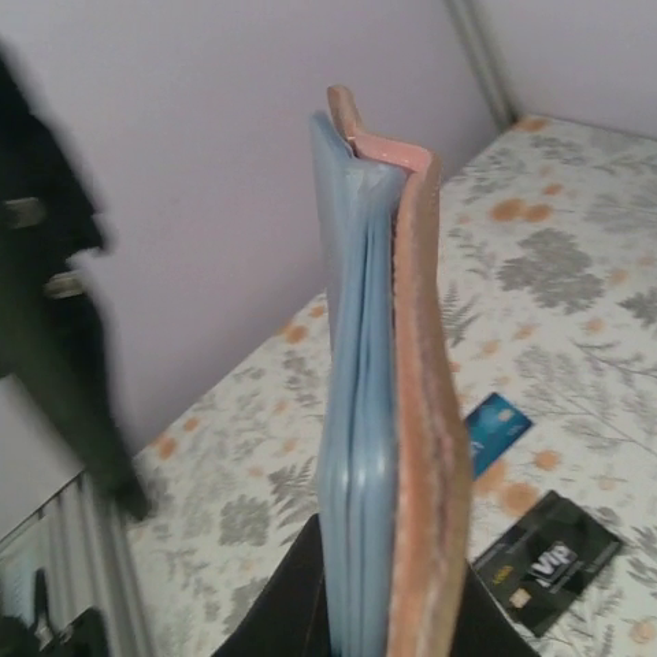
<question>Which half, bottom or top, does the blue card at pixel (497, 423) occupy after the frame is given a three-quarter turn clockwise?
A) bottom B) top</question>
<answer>B)</answer>
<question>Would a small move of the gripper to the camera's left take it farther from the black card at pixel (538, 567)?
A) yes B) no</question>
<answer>A)</answer>
